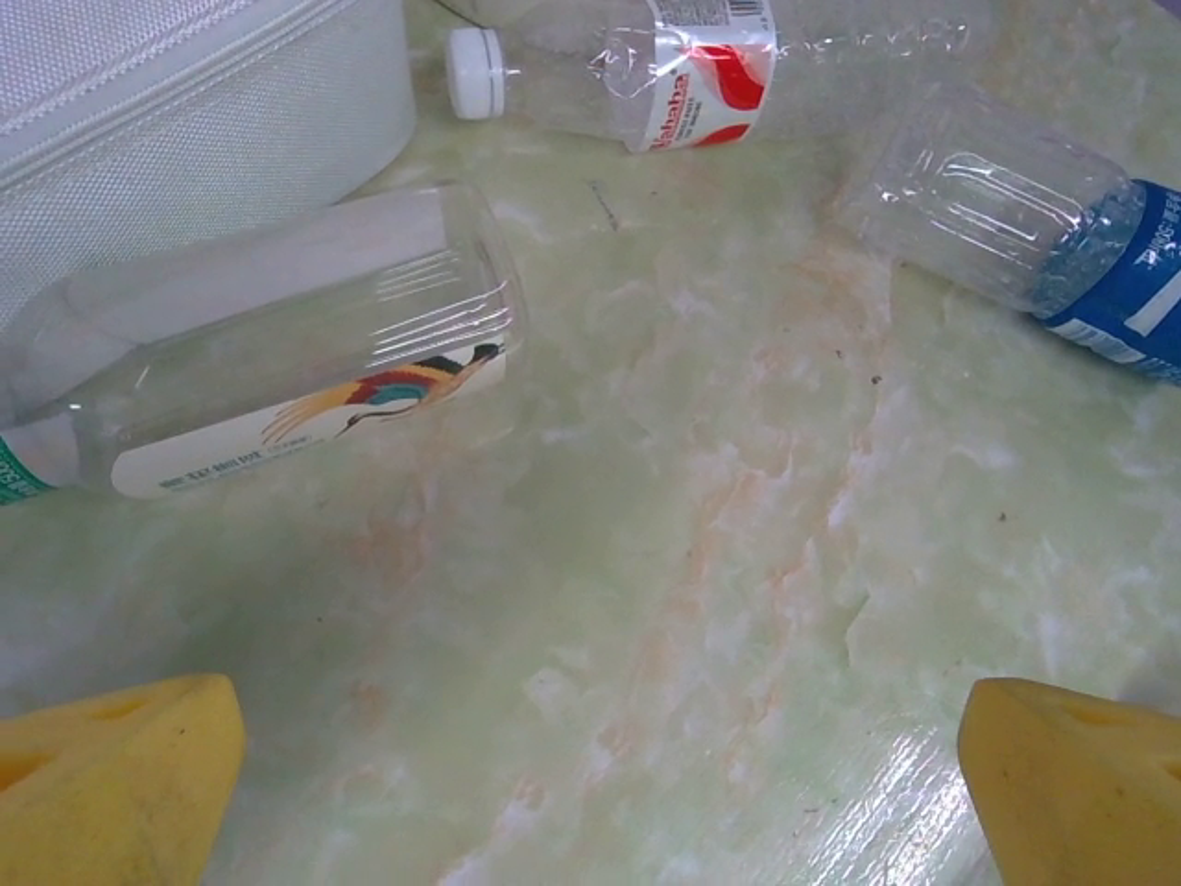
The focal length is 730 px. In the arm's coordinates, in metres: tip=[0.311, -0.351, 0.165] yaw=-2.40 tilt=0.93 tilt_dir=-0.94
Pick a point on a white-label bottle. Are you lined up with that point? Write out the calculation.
White-label bottle: at (277, 360)
Spot straight below the gripper: (533, 722)
Offset right in the picture ≈ -0.083 m
Offset up in the picture ≈ 0.096 m
Picture right, in the arm's axes = (cos(yaw), sin(yaw)) = (cos(-2.40), sin(-2.40)) = (-0.737, -0.675)
Picture up, in the arm's axes = (-sin(yaw), cos(yaw)) = (0.675, -0.737)
Move = offset right * picture right + offset up * picture up = -0.083 * (-0.737, -0.675) + 0.096 * (0.675, -0.737) = (0.126, -0.015) m
Target = tip + move = (0.311, -0.351) + (0.126, -0.015) = (0.437, -0.366) m
Distance to move = sqrt(0.126^2 + (-0.015)^2) = 0.127 m
Lined up (within 0.02 m)? 0.127 >= 0.02, so no
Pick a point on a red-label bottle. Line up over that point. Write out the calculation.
Red-label bottle: at (683, 65)
Spot straight below the gripper: (533, 722)
Offset right in the picture ≈ 0.042 m
Offset up in the picture ≈ 0.227 m
Picture right, in the arm's axes = (cos(yaw), sin(yaw)) = (cos(-2.40), sin(-2.40)) = (-0.737, -0.675)
Picture up, in the arm's axes = (-sin(yaw), cos(yaw)) = (0.675, -0.737)
Move = offset right * picture right + offset up * picture up = 0.042 * (-0.737, -0.675) + 0.227 * (0.675, -0.737) = (0.122, -0.196) m
Target = tip + move = (0.311, -0.351) + (0.122, -0.196) = (0.433, -0.547) m
Distance to move = sqrt(0.122^2 + (-0.196)^2) = 0.231 m
Already lined up (within 0.02 m)? 0.231 >= 0.02, so no
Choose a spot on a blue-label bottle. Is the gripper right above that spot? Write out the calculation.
Blue-label bottle: at (1034, 224)
Spot straight below the gripper: (533, 722)
Offset right in the picture ≈ 0.183 m
Offset up in the picture ≈ 0.180 m
Picture right, in the arm's axes = (cos(yaw), sin(yaw)) = (cos(-2.40), sin(-2.40)) = (-0.737, -0.675)
Picture up, in the arm's axes = (-sin(yaw), cos(yaw)) = (0.675, -0.737)
Move = offset right * picture right + offset up * picture up = 0.183 * (-0.737, -0.675) + 0.180 * (0.675, -0.737) = (-0.013, -0.256) m
Target = tip + move = (0.311, -0.351) + (-0.013, -0.256) = (0.298, -0.607) m
Distance to move = sqrt((-0.013)^2 + (-0.256)^2) = 0.256 m
Lined up (within 0.02 m)? 0.256 >= 0.02, so no
